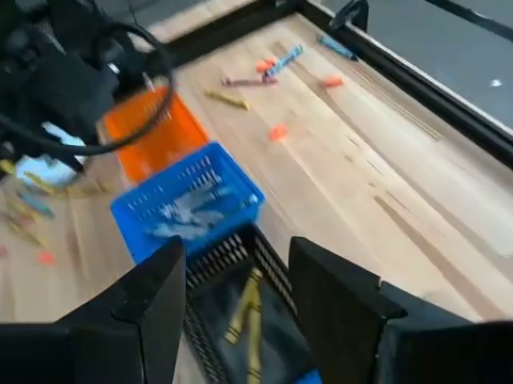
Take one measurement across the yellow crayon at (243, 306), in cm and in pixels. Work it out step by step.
Real size ≈ 8.1 cm
Opposite edges: (229, 341), (258, 269)
Size in the image = √((258 − 229)² + (341 − 269)²) = 78 px
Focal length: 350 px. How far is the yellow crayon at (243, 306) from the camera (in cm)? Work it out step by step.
Depth = focal length × real size ÷ size in the image = 350 × 8.1 ÷ 78 = 36.3 cm
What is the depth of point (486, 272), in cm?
32.9
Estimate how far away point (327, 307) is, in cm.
7.9
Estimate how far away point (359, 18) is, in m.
0.58
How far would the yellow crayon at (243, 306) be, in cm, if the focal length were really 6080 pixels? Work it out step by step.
Depth = focal length × real size ÷ size in the image = 6080 × 8.1 ÷ 78 = 631.4 cm
